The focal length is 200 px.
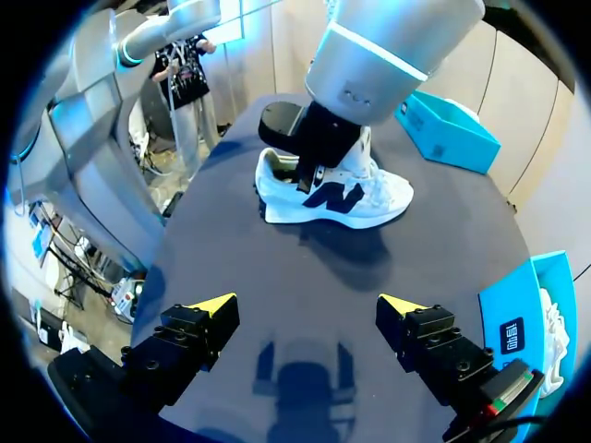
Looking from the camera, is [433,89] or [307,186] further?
[433,89]

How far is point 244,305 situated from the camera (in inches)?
10.25

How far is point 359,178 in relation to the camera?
291mm

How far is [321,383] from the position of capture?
0.195 m

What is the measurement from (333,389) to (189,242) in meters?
0.349

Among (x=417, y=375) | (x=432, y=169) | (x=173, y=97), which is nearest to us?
(x=417, y=375)

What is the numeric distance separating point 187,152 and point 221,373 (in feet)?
5.188

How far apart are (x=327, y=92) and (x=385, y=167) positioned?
35.5cm

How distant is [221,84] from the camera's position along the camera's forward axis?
163.8 centimetres

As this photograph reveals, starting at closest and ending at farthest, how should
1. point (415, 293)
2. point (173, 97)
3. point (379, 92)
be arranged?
point (379, 92) → point (415, 293) → point (173, 97)

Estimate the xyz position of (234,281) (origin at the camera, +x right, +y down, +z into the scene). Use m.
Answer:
(-0.117, 0.086, 0.282)

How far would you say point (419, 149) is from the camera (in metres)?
0.505

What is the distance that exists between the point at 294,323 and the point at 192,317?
0.200 m

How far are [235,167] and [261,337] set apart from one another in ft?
1.288

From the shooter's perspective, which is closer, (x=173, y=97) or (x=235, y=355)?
(x=235, y=355)

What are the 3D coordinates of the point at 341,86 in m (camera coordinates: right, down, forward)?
(0.027, -0.116, 0.128)

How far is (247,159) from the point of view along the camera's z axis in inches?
18.48

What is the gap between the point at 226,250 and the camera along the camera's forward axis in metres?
0.315

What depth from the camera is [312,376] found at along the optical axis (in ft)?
0.663

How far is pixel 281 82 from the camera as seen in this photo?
5.339 ft

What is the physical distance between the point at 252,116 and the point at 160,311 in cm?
70.9

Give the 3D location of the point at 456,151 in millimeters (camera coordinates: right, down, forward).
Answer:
(452, -230, 432)
